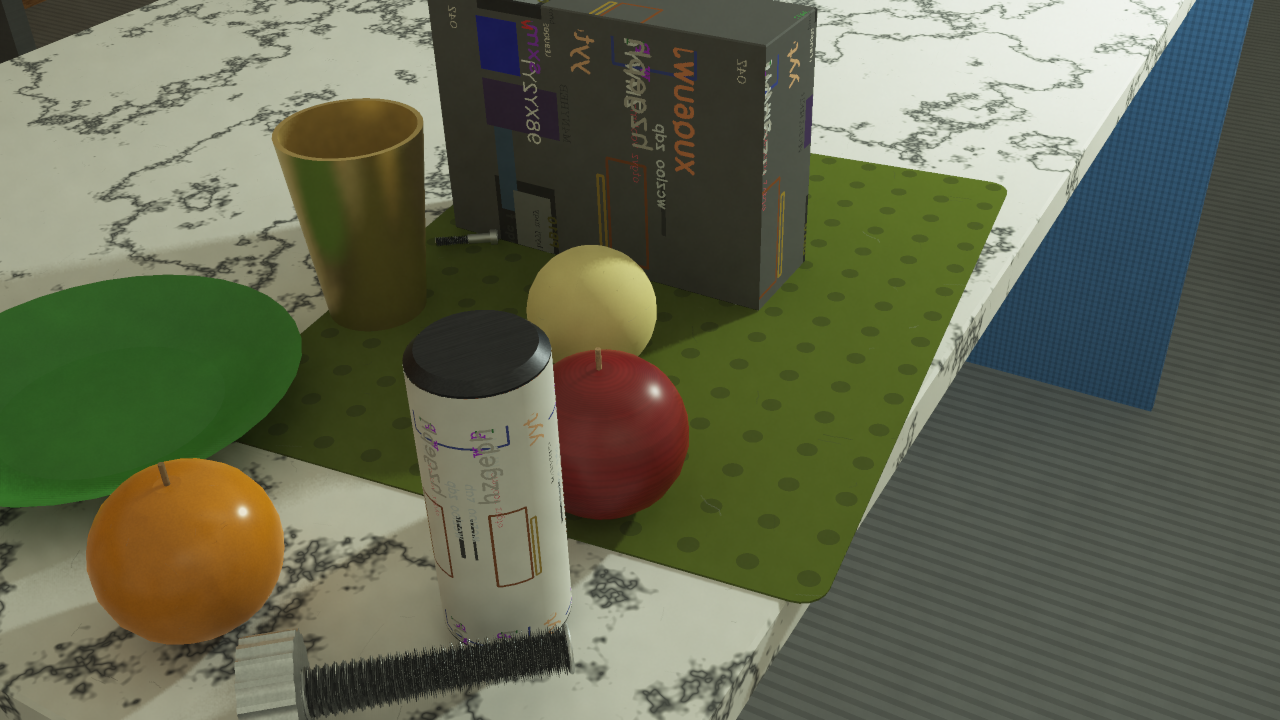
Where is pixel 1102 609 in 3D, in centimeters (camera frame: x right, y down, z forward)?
(58.3, 31.4, 161.5)

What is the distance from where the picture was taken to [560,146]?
2.383ft

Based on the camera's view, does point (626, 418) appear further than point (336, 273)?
No

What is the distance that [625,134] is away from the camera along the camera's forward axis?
2.291 feet

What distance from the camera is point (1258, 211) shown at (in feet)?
8.042

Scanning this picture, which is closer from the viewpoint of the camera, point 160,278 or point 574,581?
point 574,581

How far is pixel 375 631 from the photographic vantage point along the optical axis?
20.66 inches

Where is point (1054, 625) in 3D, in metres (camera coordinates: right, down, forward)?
(0.516, 0.331, 1.595)

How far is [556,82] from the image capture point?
27.74 inches

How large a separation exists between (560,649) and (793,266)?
33.5 cm

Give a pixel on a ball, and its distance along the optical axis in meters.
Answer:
(593, 302), 0.624 meters

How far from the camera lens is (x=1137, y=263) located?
72.31 inches

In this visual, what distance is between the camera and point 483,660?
47.0 centimetres

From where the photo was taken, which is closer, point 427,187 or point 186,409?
point 186,409

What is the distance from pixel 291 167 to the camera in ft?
2.133

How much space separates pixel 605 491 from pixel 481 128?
0.296 metres

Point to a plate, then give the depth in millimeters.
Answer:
(133,380), 669 millimeters

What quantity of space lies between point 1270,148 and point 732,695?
101.65 inches

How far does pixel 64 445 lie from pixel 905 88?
0.640m
